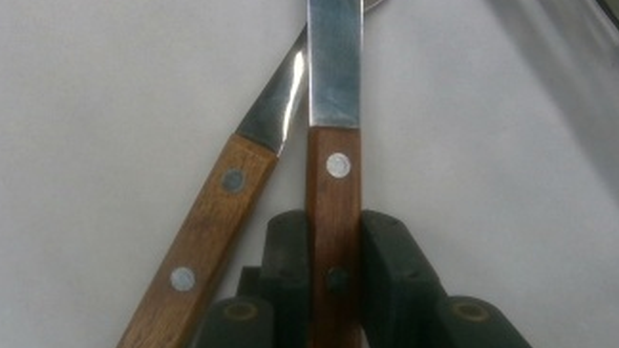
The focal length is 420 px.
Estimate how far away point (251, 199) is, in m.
0.103
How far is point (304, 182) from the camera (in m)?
0.115
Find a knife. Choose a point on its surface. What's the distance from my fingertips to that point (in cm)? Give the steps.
Where the fingertips would meet: pixel (328, 247), depth: about 11.2 cm
Knife: pixel (333, 224), depth: about 8.6 cm
Forward = object depth - fingertip depth = 8.6 - 11.2 = -2.6 cm
Right of the fingertips: about -0.1 cm
Down from the fingertips: about -0.7 cm
Total distance = sqrt(forward^2 + right^2 + down^2) = sqrt((-2.6)^2 + (-0.1)^2 + (-0.7)^2) = 2.7 cm
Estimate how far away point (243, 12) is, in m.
0.117
